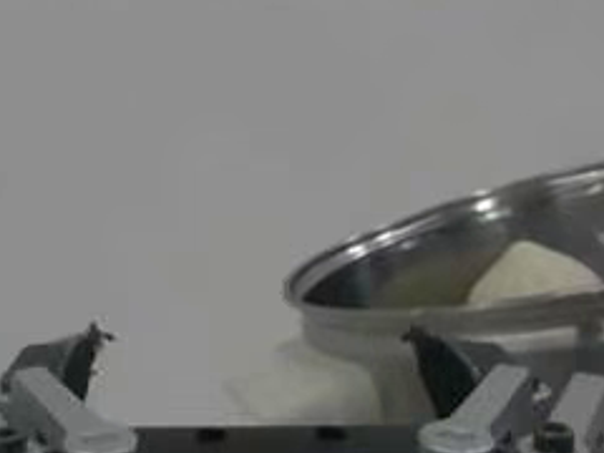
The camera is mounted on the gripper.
Q: Could you tell me how far apart the point at 597,101 and the point at 235,222 really are?
A: approximately 0.336 meters
Q: If I'm looking through this camera, how far away is the point at 564,109?
A: approximately 0.746 meters
Q: What's the distance from my viewpoint to the point at 202,290?
A: approximately 0.712 meters
Q: Distance of the point at 106,351 relative to the point at 177,338?
A: approximately 0.061 meters
